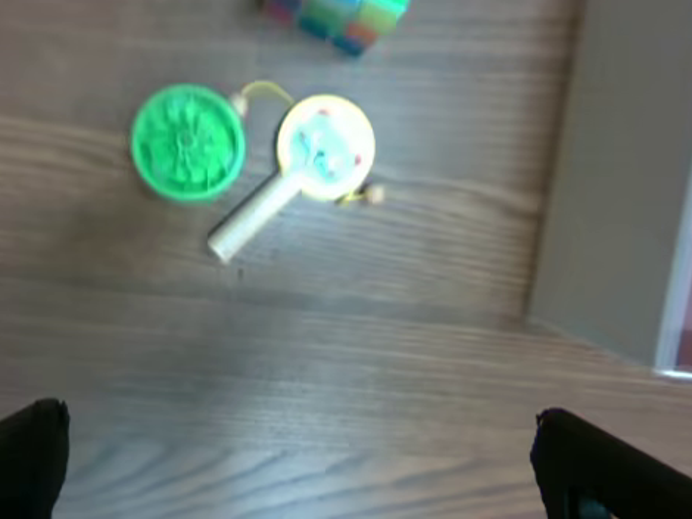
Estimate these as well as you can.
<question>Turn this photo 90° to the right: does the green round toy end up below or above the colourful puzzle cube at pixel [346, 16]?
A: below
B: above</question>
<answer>B: above</answer>
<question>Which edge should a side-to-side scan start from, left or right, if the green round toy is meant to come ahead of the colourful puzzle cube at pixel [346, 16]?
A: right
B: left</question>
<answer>B: left</answer>
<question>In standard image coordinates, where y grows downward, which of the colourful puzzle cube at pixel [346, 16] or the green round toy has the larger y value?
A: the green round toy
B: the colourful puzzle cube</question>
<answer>A: the green round toy</answer>
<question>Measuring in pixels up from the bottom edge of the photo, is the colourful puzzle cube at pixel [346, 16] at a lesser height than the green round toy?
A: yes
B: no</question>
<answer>B: no</answer>
